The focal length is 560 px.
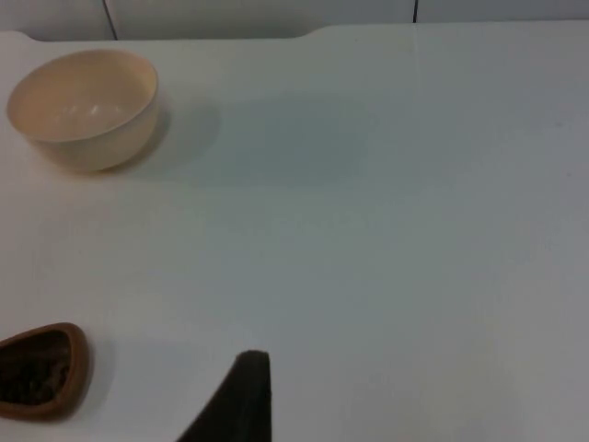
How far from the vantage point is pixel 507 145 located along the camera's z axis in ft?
1.869

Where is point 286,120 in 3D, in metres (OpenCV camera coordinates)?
(-0.008, -0.129, 0.619)

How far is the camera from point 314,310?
457 millimetres

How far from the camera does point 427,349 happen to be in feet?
1.407

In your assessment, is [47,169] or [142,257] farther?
[47,169]

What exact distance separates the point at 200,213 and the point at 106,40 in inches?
15.09

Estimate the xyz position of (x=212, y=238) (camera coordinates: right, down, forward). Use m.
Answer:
(-0.075, 0.001, 0.514)

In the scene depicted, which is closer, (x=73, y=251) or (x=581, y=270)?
(x=581, y=270)

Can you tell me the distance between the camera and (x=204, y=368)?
16.92 inches

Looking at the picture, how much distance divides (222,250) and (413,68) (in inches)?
13.19

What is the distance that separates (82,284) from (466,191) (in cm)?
35.8

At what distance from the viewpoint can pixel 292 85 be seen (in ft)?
2.164

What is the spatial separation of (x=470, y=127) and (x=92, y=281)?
40.4cm

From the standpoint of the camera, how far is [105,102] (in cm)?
62.1

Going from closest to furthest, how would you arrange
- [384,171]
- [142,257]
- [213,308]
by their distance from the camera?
1. [213,308]
2. [142,257]
3. [384,171]

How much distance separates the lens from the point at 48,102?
1.948 feet

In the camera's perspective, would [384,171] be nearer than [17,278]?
No

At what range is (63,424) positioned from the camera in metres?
0.409

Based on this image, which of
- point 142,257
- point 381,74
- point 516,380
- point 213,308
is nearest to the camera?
point 516,380

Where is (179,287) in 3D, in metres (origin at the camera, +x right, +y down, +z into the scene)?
(-0.097, 0.044, 0.481)

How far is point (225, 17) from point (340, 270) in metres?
0.431

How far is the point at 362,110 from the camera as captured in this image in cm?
62.0

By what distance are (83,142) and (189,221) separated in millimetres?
118
